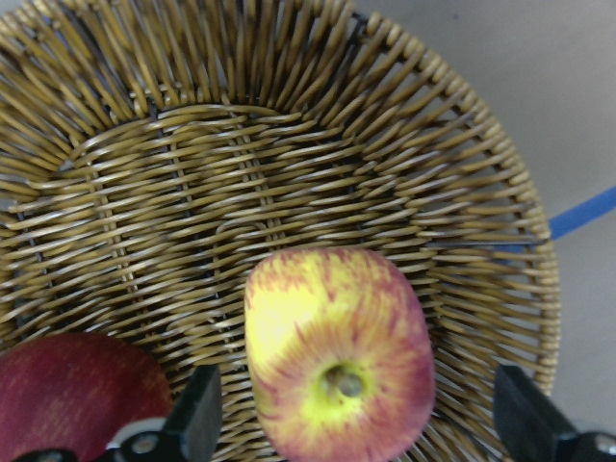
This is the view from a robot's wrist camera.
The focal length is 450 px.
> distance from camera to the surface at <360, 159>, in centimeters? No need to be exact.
approx. 19 cm
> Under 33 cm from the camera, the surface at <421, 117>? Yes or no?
yes
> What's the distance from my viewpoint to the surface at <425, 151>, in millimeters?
approx. 177 mm
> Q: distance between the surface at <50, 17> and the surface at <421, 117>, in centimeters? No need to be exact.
approx. 13 cm
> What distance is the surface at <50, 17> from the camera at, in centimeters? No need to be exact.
approx. 14 cm
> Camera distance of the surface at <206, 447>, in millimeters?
approx. 117 mm
